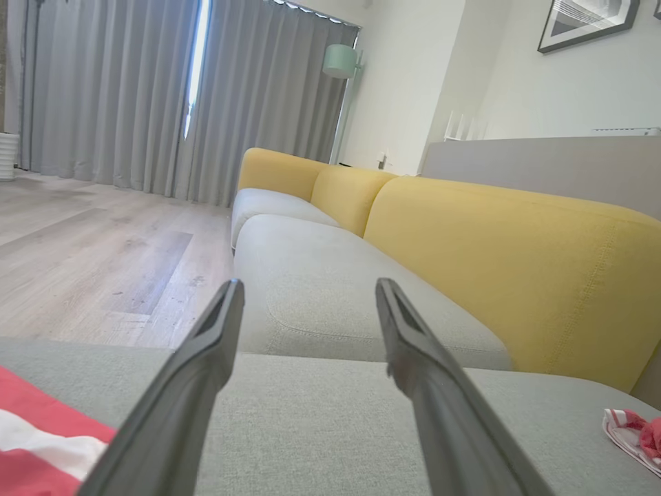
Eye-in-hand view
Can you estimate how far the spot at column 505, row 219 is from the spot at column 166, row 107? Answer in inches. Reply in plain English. The spot at column 166, row 107 and the spot at column 505, row 219 sit about 127.9 in from each other.
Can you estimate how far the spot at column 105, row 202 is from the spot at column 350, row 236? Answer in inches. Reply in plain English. The spot at column 350, row 236 and the spot at column 105, row 202 sit about 82.0 in from each other.
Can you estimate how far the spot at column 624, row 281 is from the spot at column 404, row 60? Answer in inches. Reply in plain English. The spot at column 404, row 60 and the spot at column 624, row 281 sit about 84.4 in from each other.
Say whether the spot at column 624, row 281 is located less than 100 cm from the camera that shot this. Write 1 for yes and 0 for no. 1
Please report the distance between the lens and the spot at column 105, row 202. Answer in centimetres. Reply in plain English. Measured from the camera, the spot at column 105, row 202 is 245.3 cm away.
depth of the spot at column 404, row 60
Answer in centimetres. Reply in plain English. The camera is separated from the spot at column 404, row 60 by 235.3 cm.
